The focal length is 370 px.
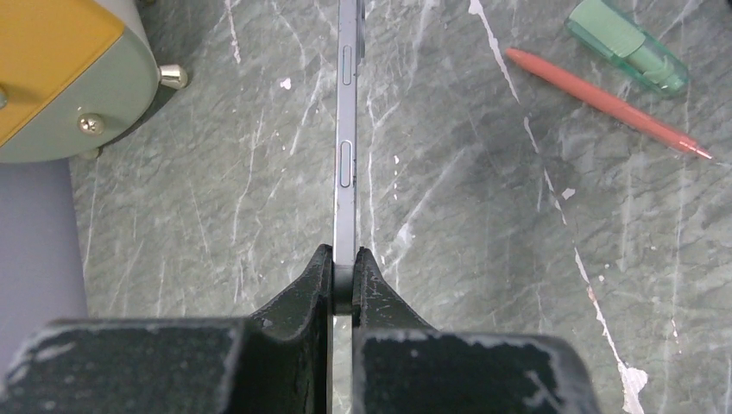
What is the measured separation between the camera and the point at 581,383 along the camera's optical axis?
0.107 feet

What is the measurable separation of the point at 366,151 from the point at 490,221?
0.381ft

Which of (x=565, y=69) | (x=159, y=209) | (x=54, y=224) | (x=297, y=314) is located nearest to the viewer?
(x=297, y=314)

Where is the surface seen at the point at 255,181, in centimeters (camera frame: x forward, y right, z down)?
(35.7, -10.5, -2.7)

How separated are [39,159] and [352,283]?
45.1 centimetres

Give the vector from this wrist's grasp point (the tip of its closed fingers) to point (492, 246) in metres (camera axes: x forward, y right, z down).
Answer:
(0.124, 0.099, 0.010)

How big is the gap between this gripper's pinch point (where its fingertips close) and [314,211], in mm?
185

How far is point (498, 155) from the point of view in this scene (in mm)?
277

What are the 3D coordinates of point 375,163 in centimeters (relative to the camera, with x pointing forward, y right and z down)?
(31.2, 0.9, -3.8)

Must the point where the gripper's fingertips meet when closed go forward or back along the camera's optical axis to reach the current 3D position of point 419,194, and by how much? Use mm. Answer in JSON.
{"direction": "forward", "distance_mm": 147}

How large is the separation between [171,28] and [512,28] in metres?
0.364

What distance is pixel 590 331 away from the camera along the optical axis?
0.806 ft

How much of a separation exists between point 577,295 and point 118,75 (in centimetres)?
41.7

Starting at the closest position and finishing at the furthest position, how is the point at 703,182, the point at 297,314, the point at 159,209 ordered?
the point at 297,314
the point at 703,182
the point at 159,209

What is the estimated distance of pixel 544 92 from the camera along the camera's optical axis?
268 millimetres

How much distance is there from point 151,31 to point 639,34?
47.7cm

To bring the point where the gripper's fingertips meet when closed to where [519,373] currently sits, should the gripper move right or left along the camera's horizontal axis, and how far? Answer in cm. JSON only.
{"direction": "right", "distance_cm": 1.9}

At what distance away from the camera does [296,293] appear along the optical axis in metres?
0.094

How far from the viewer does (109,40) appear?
0.300 meters

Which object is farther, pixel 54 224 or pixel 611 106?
pixel 54 224

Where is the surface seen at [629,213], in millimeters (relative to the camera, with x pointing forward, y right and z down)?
(243, 174, 3)

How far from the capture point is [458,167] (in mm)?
287

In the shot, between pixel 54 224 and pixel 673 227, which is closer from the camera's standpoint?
pixel 673 227

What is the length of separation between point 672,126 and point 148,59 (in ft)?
1.368

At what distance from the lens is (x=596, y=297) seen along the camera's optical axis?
9.68 inches

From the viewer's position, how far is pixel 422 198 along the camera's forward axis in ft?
0.968

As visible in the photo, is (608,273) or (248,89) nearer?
(608,273)
